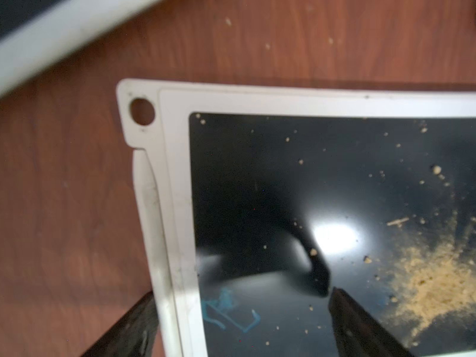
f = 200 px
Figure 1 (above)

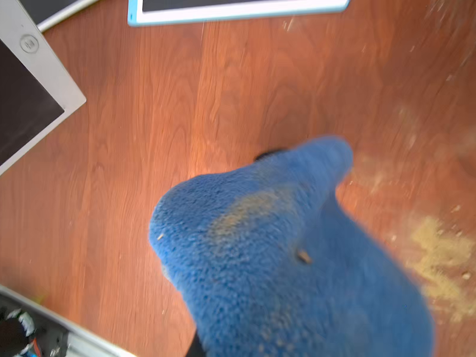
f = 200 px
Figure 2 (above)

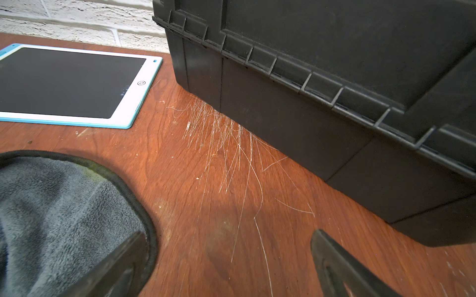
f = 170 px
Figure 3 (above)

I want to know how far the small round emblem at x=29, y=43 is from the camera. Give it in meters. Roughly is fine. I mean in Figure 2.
0.15 metres
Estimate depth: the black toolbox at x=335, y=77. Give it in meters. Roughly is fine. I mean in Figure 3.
0.13 metres
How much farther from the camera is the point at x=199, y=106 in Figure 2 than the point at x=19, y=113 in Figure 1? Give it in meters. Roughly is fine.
0.19 metres
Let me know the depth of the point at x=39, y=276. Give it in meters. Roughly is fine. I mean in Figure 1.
0.09 metres
